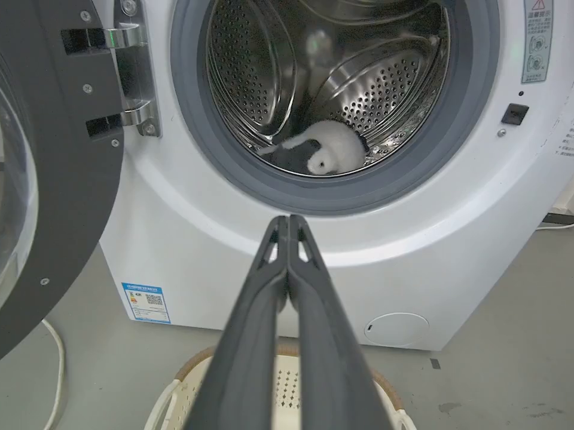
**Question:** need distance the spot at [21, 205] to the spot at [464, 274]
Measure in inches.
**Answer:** approximately 20.3 inches

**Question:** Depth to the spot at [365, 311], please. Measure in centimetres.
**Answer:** approximately 49.8 centimetres

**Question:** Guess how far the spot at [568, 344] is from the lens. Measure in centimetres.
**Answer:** approximately 62.2 centimetres

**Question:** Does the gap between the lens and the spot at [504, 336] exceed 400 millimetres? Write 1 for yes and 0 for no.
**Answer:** 1

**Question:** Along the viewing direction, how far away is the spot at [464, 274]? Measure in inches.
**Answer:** approximately 16.8 inches

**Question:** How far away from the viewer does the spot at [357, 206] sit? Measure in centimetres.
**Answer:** approximately 39.0 centimetres

